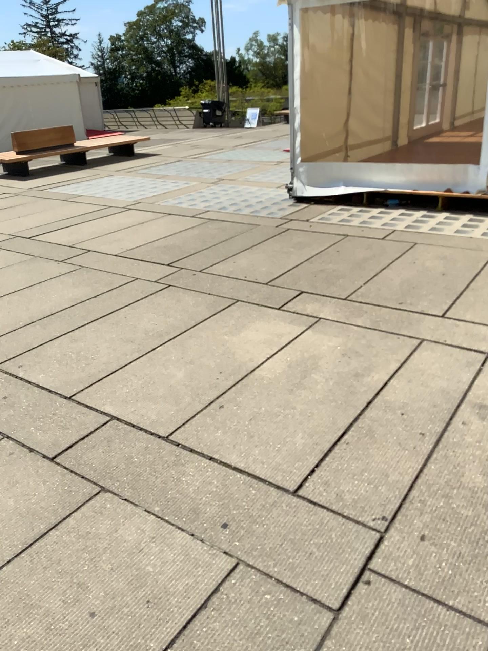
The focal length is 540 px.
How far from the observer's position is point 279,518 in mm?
2166

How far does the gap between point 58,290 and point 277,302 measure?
1.94 metres

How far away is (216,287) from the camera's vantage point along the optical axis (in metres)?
4.65

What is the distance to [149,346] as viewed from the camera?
12.0ft

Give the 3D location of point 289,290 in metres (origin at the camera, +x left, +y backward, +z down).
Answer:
(-0.39, -4.50, -0.24)

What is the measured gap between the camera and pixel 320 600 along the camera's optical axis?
5.95 ft

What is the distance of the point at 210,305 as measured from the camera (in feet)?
14.0

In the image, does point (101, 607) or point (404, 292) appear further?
point (404, 292)

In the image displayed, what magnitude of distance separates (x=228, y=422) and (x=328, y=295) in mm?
1886

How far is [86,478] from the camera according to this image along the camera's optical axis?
96.6 inches

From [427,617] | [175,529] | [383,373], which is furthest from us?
[383,373]

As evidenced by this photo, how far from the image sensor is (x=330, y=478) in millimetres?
2357

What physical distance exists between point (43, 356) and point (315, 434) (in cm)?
195

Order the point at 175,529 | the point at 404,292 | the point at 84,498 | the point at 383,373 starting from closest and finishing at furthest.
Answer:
the point at 175,529 → the point at 84,498 → the point at 383,373 → the point at 404,292

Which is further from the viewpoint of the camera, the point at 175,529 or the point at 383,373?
the point at 383,373

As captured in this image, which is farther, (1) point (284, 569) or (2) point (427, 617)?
(1) point (284, 569)

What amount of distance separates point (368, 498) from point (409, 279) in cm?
277

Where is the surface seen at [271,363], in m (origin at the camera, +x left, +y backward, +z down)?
(-0.18, -3.37, 0.28)

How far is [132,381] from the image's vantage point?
3.25 metres

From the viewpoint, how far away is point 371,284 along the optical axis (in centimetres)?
456

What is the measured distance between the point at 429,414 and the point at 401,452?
38 cm

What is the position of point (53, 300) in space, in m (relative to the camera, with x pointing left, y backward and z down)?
(1.58, -4.48, -0.15)

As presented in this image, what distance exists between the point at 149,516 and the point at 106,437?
0.65 metres
